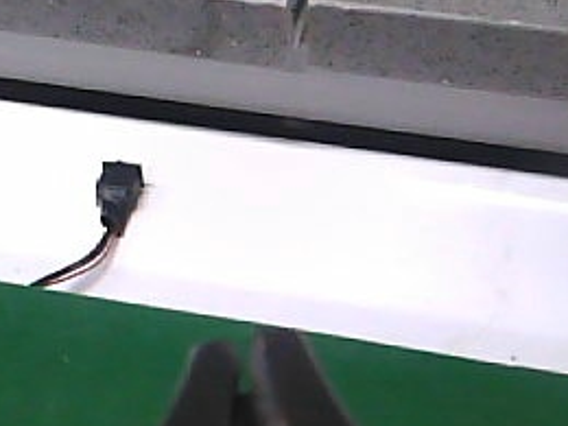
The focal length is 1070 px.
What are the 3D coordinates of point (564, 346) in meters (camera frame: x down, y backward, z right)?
(0.057, -0.477, 0.121)

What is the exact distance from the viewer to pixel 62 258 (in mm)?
515

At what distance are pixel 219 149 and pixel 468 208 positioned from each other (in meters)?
0.133

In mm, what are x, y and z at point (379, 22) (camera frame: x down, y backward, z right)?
(-88, -498, 44)

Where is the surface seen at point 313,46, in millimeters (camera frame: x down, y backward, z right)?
(-80, -516, 14)

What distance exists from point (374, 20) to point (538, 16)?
0.074 m

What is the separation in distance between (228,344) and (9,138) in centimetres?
24.1

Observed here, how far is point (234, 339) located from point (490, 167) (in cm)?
22.0

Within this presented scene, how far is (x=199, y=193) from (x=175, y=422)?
0.452m

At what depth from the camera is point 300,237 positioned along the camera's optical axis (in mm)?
525

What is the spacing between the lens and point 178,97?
577 mm

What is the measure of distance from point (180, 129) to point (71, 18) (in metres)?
0.087

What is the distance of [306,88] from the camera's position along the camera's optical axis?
55.1 centimetres

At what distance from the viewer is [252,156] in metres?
0.565

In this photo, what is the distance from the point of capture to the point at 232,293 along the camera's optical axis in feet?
1.638

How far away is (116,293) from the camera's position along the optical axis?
1.638 feet

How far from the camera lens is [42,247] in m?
0.519

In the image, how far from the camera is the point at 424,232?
0.527 m
